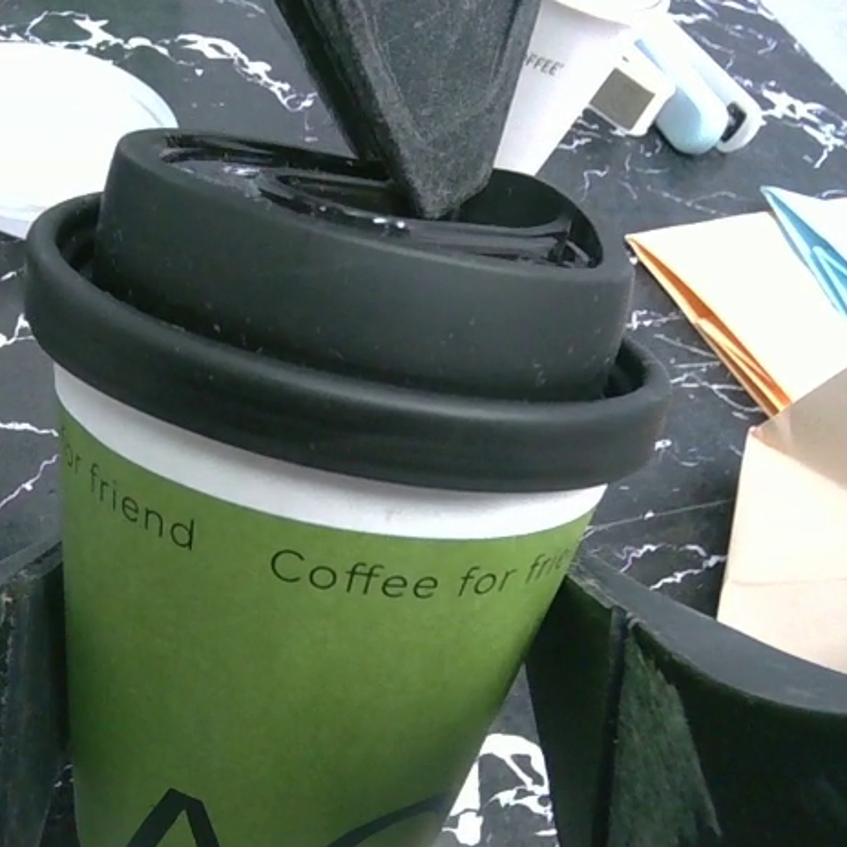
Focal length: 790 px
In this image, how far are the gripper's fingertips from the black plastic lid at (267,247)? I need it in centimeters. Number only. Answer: 8.3
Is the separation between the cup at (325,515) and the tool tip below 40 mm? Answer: no
